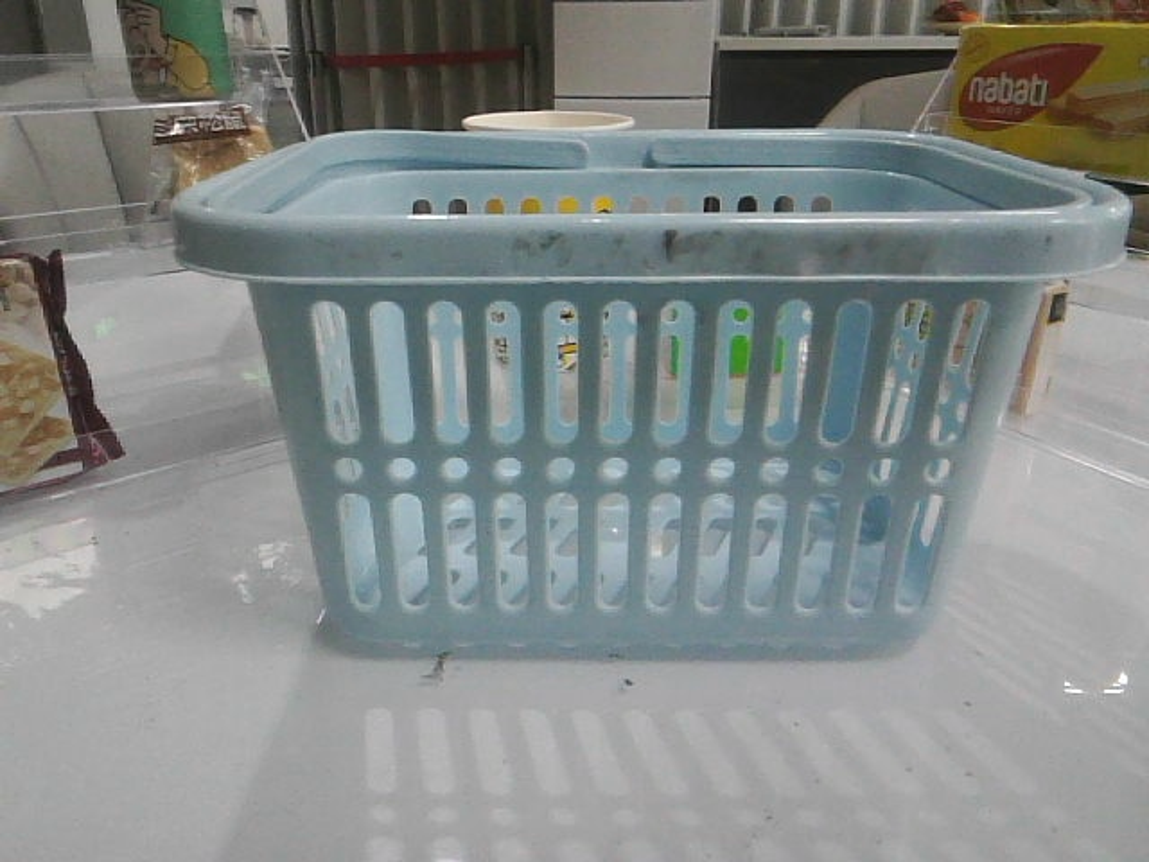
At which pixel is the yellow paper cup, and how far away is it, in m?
(507, 121), 0.669 m
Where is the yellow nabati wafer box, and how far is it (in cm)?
(1074, 94), 58.6 cm
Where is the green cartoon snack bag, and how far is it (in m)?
(175, 49), 0.587 m
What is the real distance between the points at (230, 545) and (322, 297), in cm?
20.3
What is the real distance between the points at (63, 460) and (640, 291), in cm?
35.9
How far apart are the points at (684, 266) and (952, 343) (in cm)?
10.0
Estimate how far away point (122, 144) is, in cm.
161.3
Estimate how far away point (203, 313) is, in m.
0.789
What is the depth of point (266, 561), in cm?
42.6
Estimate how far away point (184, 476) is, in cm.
50.4
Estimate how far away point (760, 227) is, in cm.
25.7
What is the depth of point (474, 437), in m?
0.310
